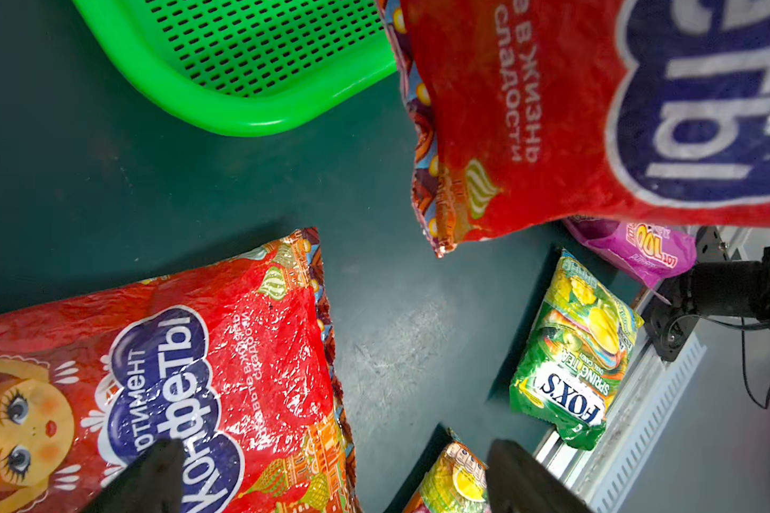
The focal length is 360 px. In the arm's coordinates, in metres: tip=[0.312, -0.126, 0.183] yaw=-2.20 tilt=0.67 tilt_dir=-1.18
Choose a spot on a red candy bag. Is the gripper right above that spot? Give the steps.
Red candy bag: pixel (3, 411)
Where the gripper would land: (254, 368)
Error right in the image ≈ -0.117 m
Error up in the image ≈ -0.008 m
Image right, in the arm's axes = (cos(yaw), sin(yaw)) = (cos(-2.20), sin(-2.20)) = (-0.589, -0.808)
Image up, in the arm's axes = (-sin(yaw), cos(yaw)) = (0.808, -0.589)
Move = error right × image right + error up × image up = -0.117 × (-0.589, -0.808) + (-0.008) × (0.808, -0.589) = (0.062, 0.099) m
Target = tip + move = (0.312, -0.126) + (0.062, 0.099) = (0.374, -0.027) m
Distance to move = √(0.062² + 0.099²) = 0.117 m
Lined up (within 0.02 m)? 0.117 ≥ 0.02, so no
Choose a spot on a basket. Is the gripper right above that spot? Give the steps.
Basket: pixel (248, 38)
Where the gripper would land: (254, 368)
Error right in the image ≈ -0.003 m
Error up in the image ≈ 0.219 m
Image right, in the arm's axes = (cos(yaw), sin(yaw)) = (cos(-2.20), sin(-2.20)) = (-0.589, -0.808)
Image up, in the arm's axes = (-sin(yaw), cos(yaw)) = (0.808, -0.589)
Move = error right × image right + error up × image up = -0.003 × (-0.589, -0.808) + 0.219 × (0.808, -0.589) = (0.179, -0.127) m
Target = tip + move = (0.312, -0.126) + (0.179, -0.127) = (0.491, -0.253) m
Distance to move = √(0.179² + (-0.127)²) = 0.219 m
Lined up (within 0.02 m)? 0.219 ≥ 0.02, so no
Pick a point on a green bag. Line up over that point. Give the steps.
Green bag: pixel (573, 363)
Where the gripper would land: (254, 368)
Error right in the image ≈ 0.301 m
Error up in the image ≈ -0.022 m
Image right, in the arm's axes = (cos(yaw), sin(yaw)) = (cos(-2.20), sin(-2.20)) = (-0.589, -0.808)
Image up, in the arm's axes = (-sin(yaw), cos(yaw)) = (0.808, -0.589)
Move = error right × image right + error up × image up = 0.301 × (-0.589, -0.808) + (-0.022) × (0.808, -0.589) = (-0.195, -0.230) m
Target = tip + move = (0.312, -0.126) + (-0.195, -0.230) = (0.117, -0.356) m
Distance to move = √((-0.195)² + (-0.230)²) = 0.302 m
Lined up already (within 0.02 m)? 0.302 ≥ 0.02, so no
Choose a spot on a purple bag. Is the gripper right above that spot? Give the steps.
Purple bag: pixel (651, 252)
Where the gripper would land: (254, 368)
Error right in the image ≈ 0.371 m
Error up in the image ≈ 0.076 m
Image right, in the arm's axes = (cos(yaw), sin(yaw)) = (cos(-2.20), sin(-2.20)) = (-0.589, -0.808)
Image up, in the arm's axes = (-sin(yaw), cos(yaw)) = (0.808, -0.589)
Move = error right × image right + error up × image up = 0.371 × (-0.589, -0.808) + 0.076 × (0.808, -0.589) = (-0.157, -0.345) m
Target = tip + move = (0.312, -0.126) + (-0.157, -0.345) = (0.155, -0.471) m
Distance to move = √((-0.157)² + (-0.345)²) = 0.379 m
Lined up (within 0.02 m)? 0.379 ≥ 0.02, so no
